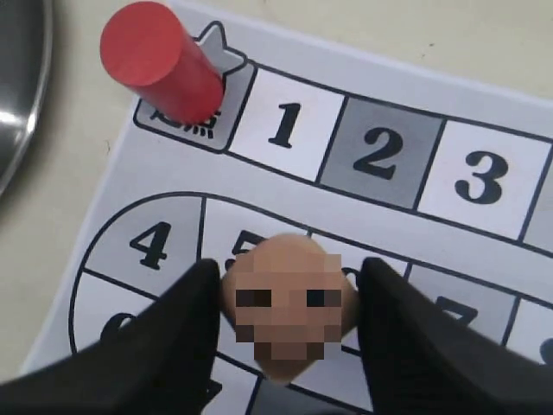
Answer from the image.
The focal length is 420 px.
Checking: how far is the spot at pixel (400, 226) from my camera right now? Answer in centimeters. around 19.5 cm
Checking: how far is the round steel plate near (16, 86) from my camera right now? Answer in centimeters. around 22.6 cm
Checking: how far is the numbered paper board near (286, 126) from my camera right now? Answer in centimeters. around 20.8 cm
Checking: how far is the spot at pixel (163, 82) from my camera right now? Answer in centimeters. around 16.4 cm
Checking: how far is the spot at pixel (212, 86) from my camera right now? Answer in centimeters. around 19.9 cm
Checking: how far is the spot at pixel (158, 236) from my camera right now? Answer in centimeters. around 21.1 cm
